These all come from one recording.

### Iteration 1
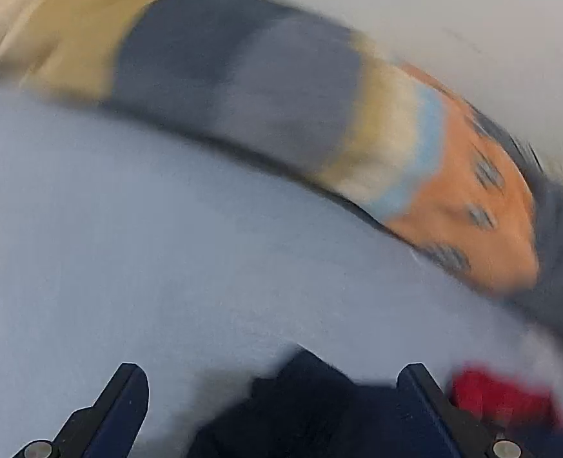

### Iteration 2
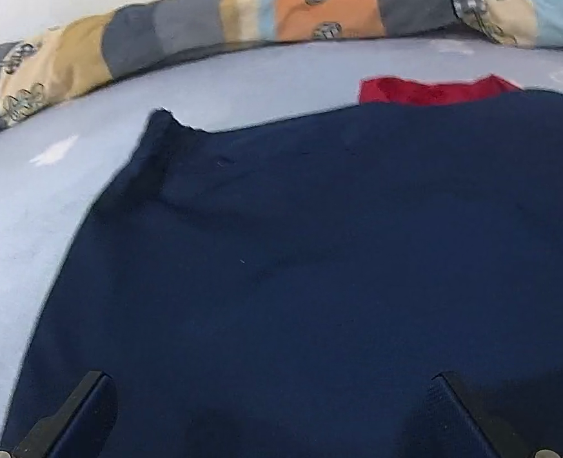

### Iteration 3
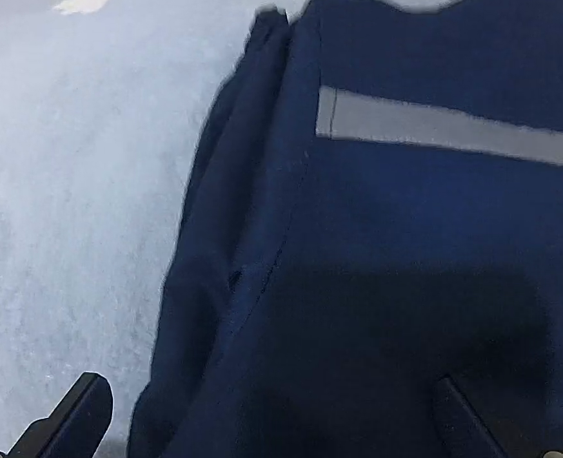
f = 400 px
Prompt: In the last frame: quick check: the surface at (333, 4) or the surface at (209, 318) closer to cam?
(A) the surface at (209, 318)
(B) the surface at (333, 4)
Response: (A) the surface at (209, 318)


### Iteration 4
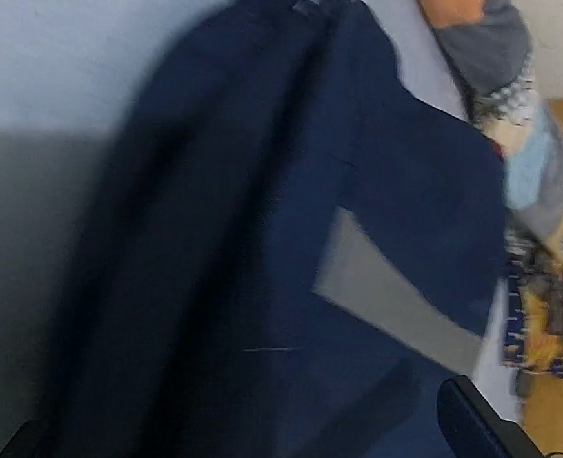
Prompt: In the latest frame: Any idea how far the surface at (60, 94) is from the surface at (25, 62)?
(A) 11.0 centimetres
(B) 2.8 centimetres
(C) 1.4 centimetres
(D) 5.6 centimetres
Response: (C) 1.4 centimetres

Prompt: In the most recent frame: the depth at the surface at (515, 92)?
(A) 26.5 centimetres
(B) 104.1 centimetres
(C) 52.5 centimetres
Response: (C) 52.5 centimetres

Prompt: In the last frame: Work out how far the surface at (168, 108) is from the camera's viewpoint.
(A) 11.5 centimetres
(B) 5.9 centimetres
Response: (A) 11.5 centimetres

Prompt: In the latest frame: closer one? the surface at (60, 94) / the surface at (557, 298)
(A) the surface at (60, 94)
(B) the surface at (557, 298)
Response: (A) the surface at (60, 94)

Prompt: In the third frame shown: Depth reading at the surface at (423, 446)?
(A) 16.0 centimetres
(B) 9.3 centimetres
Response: (B) 9.3 centimetres

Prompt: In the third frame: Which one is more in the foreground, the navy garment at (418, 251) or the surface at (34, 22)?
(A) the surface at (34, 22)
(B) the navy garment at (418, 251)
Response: (B) the navy garment at (418, 251)

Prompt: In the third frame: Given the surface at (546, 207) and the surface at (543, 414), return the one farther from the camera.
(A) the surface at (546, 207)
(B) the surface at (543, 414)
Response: (A) the surface at (546, 207)

